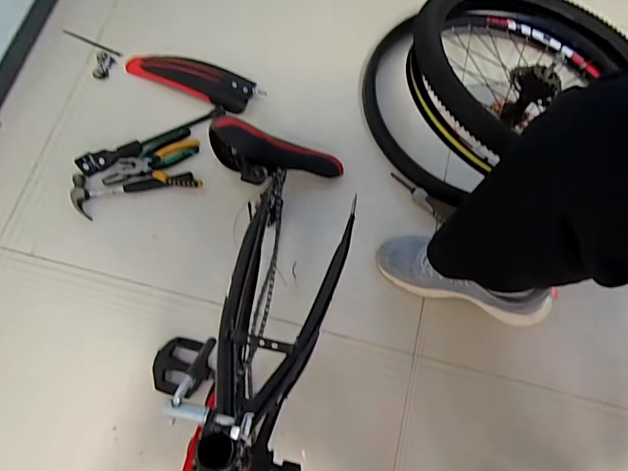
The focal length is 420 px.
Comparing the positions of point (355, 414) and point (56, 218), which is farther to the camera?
point (56, 218)

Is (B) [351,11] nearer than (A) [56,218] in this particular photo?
No

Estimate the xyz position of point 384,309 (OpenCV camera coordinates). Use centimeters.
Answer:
(12.7, 13.2, 75.4)

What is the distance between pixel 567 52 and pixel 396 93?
1.232 feet

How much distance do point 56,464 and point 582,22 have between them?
129.1 centimetres

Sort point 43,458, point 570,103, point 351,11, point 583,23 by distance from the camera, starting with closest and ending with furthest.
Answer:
point 570,103 < point 43,458 < point 583,23 < point 351,11

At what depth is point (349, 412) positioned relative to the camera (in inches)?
28.61

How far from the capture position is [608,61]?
87.1 centimetres

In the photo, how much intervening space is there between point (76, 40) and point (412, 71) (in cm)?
72.4

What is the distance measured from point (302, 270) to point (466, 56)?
520 mm

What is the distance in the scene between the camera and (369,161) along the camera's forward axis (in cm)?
83.9

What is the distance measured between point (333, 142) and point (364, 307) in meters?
0.33

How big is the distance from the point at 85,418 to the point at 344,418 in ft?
1.42

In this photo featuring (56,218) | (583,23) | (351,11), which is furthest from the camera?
(351,11)

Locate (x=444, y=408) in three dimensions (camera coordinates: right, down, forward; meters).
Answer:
(0.222, 0.295, 0.721)

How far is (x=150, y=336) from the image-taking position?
29.73 inches

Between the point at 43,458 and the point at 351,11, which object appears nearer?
the point at 43,458

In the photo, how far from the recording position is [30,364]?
73.2 cm

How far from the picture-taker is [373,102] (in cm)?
88.8

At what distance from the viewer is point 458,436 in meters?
0.71

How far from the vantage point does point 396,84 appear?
88.2 cm

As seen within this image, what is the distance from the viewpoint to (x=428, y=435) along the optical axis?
713 mm

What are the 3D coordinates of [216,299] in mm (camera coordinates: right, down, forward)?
(-174, 114, 756)
